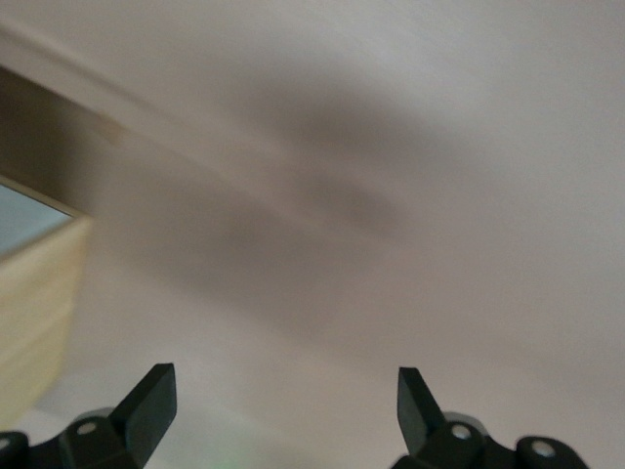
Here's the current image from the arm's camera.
### How far into the scene is the point at <204, 172>, counting from the camera?
(a) 33.9 centimeters (b) 49.0 centimeters
(a) 33.9 centimeters

### Give the depth of the point at <516, 141> relative to the camera.
(a) 15.7 centimeters (b) 29.9 centimeters
(b) 29.9 centimeters

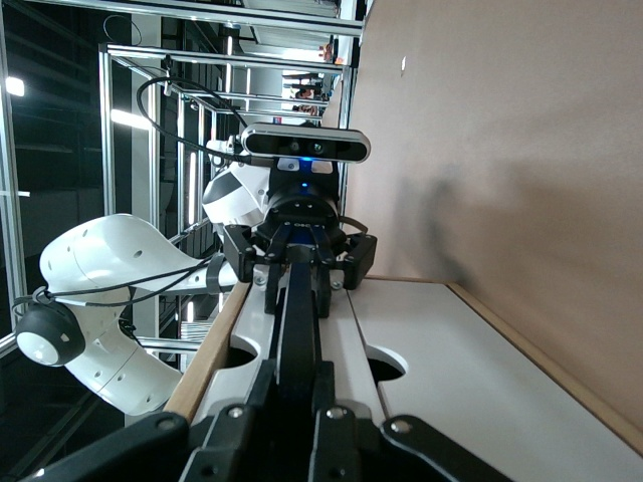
### How far into the scene is the point at <466, 237>, counting from the camera?
(a) 18.5 centimeters (b) 37.2 centimeters (c) 52.7 centimeters (d) 26.3 centimeters
(b) 37.2 centimeters

### Give the depth of the point at <520, 224> relative to the camera.
(a) 73.9 centimeters (b) 119.8 centimeters (c) 28.1 centimeters (d) 45.6 centimeters
(c) 28.1 centimeters

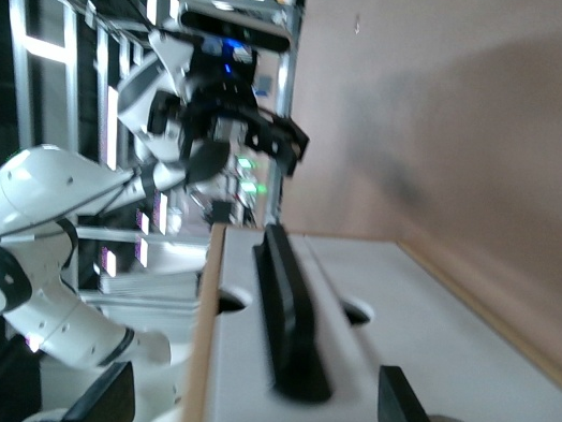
### How far into the scene is the point at <425, 24>, counting from the camera?
(a) 30.3 centimeters (b) 44.9 centimeters (c) 66.6 centimeters
(b) 44.9 centimeters

### Give the depth of the point at <224, 249> relative to the camera.
(a) 11.5 centimeters (b) 34.1 centimeters (c) 19.8 centimeters
(b) 34.1 centimeters

